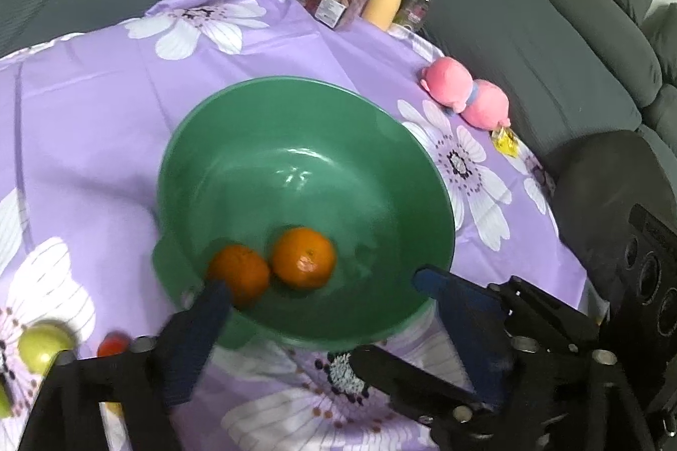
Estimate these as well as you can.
how wide would u say the small orange @ (x=302, y=261) is
Roughly is fine. 4cm
Tell which is farther away: the green bowl @ (x=272, y=154) or the pink plush toy @ (x=480, y=102). the pink plush toy
Depth reading at the small orange @ (x=302, y=261)? Roughly is fine. 20cm
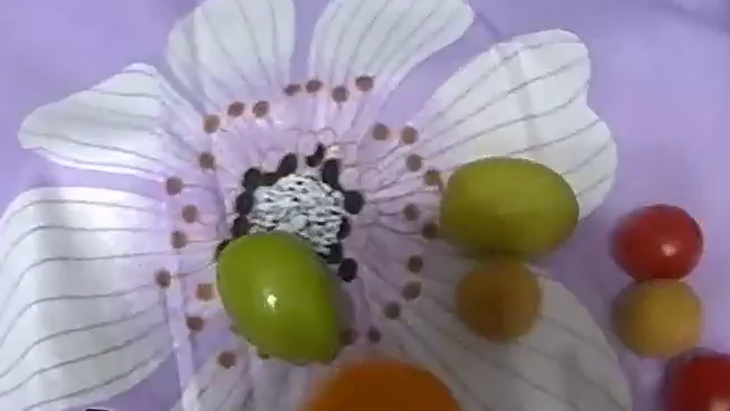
how wide would u say the green fruit @ (x=275, y=288) is
Roughly is fine. 4cm
Depth reading at the green fruit @ (x=275, y=288)? Roughly is fine. 20cm
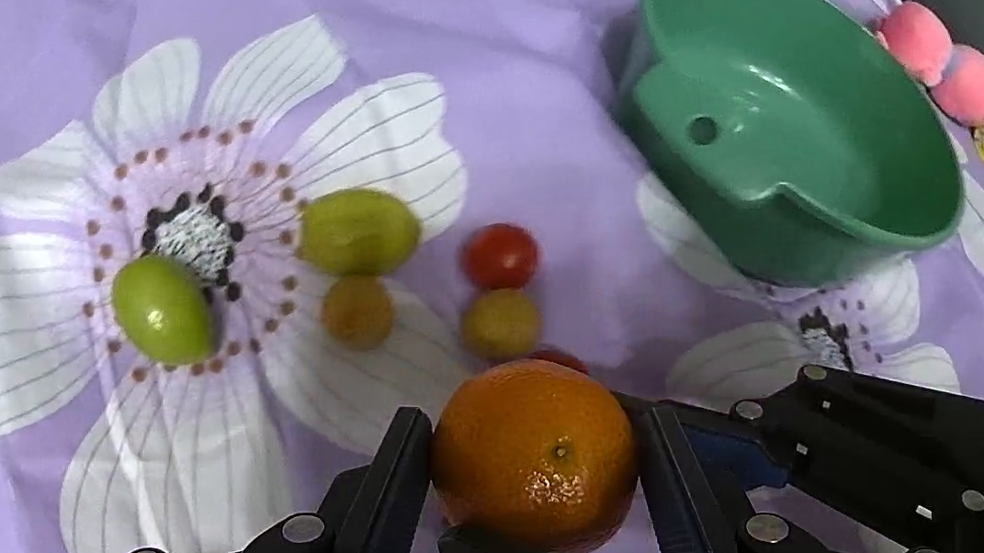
Depth reading at the green bowl @ (x=765, y=108)? Roughly is fine. 34cm
